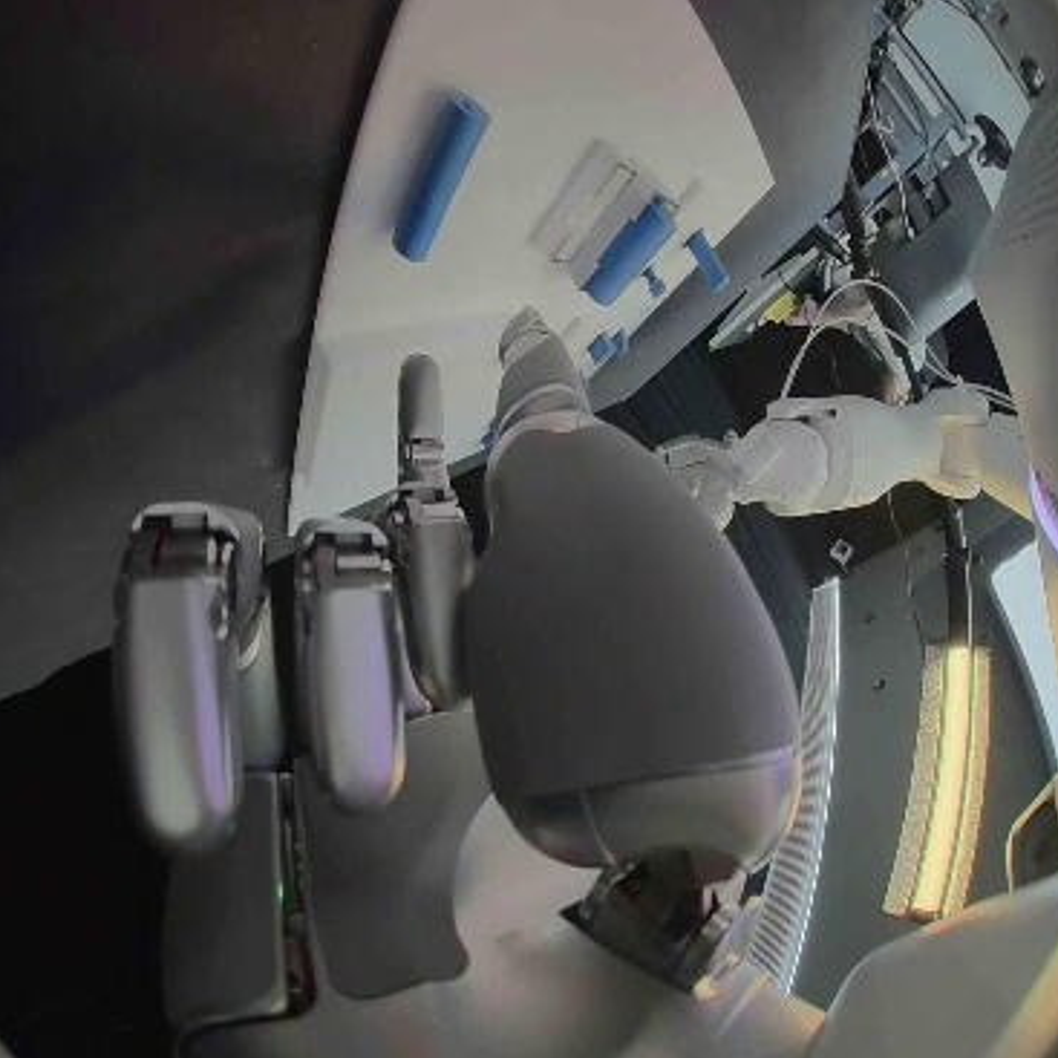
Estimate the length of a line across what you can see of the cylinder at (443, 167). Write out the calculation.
Real span ≈ 4.9 cm
Edges: (405, 258), (472, 99)
Span in the image = sqrt((472 - 405)^2 + (258 - 99)^2) = 173 px
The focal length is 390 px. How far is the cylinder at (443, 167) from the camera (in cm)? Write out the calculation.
Distance = focal length * real span / span in the image = 390 * 4.9 / 173 = 11.0 cm
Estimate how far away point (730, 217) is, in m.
0.286
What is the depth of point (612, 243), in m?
0.194
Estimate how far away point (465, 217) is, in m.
0.147
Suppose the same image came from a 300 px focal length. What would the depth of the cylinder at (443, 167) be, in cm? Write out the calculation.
Distance = focal length * real span / span in the image = 300 * 4.9 / 173 = 8.5 cm
